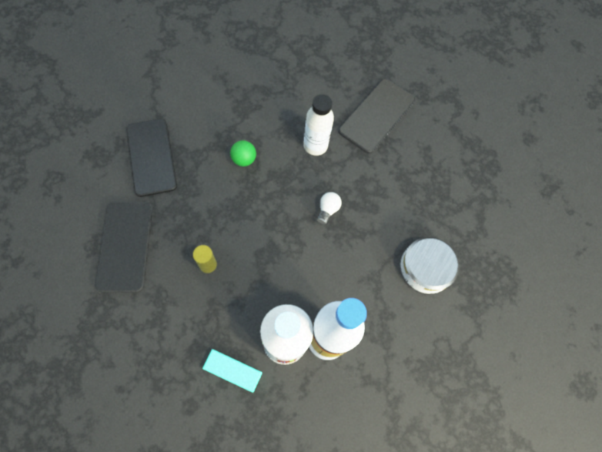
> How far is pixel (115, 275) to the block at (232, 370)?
232 millimeters.
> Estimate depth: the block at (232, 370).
633 millimeters.
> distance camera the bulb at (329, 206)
720 millimeters.
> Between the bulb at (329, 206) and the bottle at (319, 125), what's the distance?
130 millimeters.
